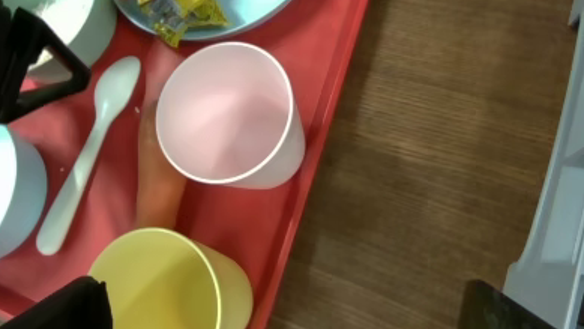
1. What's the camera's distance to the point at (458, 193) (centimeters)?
Estimated at 29.7 centimeters.
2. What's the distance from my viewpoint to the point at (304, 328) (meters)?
Roughly 0.303 meters.
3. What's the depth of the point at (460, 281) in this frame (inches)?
The point at (460, 281) sits about 11.3 inches away.
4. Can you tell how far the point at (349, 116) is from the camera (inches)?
That's 12.7 inches.
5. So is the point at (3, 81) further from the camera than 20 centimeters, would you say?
yes
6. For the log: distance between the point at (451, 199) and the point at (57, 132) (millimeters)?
My estimate is 294 millimeters.
